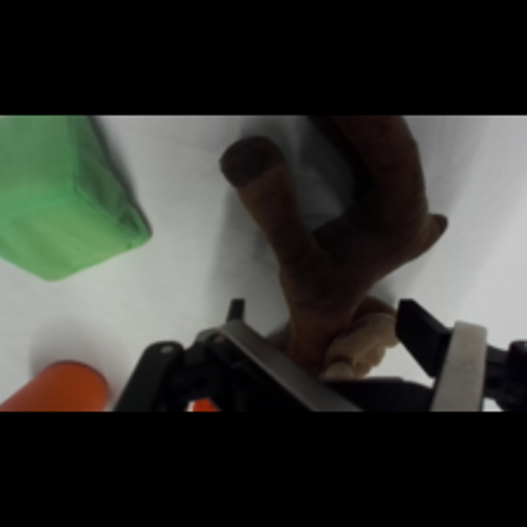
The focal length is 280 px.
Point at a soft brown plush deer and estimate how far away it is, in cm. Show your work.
Pixel: (328, 274)
Opposite edges: (281, 265), (428, 213)
Size in the image = √((428 - 281)² + (265 - 213)²) = 156 px
Physical size ≈ 8.8 cm
Depth = focal length × physical size / size in the image = 280 × 8.8 / 156 = 15.8 cm
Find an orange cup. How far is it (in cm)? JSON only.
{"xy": [64, 387], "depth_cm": 20.8}
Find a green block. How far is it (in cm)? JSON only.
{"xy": [64, 212], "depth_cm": 15.2}
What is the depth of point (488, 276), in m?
0.227
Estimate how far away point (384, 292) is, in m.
0.225
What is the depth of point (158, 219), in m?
0.193
